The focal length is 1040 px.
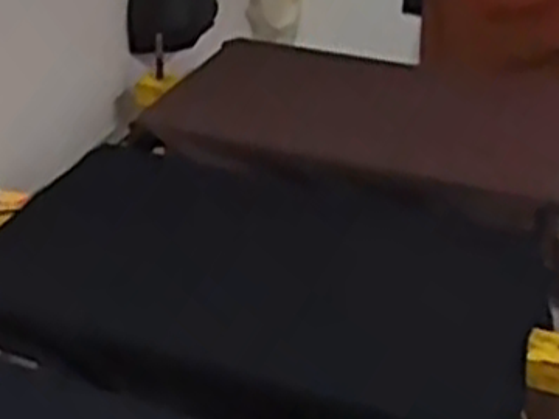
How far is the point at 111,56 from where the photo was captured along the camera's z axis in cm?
171.6

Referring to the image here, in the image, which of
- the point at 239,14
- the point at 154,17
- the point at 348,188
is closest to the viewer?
the point at 348,188

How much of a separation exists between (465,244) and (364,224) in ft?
0.459

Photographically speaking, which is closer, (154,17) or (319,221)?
(319,221)

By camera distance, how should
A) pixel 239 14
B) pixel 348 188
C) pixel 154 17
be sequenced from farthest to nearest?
pixel 239 14, pixel 154 17, pixel 348 188

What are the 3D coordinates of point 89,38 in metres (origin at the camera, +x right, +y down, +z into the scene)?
(-0.299, -0.268, 1.649)

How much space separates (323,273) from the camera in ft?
4.914

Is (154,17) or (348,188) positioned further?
(154,17)

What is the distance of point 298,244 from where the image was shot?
4.934 feet

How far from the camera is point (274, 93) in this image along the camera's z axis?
1.568 meters

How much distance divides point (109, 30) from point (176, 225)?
1.218ft

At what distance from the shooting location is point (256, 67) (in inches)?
61.32

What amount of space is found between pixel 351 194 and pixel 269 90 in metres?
0.222

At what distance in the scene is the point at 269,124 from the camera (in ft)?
4.995

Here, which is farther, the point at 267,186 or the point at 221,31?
the point at 221,31

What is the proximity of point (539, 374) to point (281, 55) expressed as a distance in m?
0.674

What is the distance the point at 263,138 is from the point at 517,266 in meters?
0.397

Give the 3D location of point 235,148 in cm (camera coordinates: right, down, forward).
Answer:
(-6.4, -8.7, 150.8)

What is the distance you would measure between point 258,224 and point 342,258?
0.131 meters

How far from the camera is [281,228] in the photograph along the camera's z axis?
149.9 cm

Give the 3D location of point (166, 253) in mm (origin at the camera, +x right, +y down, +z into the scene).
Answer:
(-165, 64, 1521)

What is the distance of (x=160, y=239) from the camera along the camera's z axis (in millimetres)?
1526

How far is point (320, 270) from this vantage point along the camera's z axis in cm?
149.9
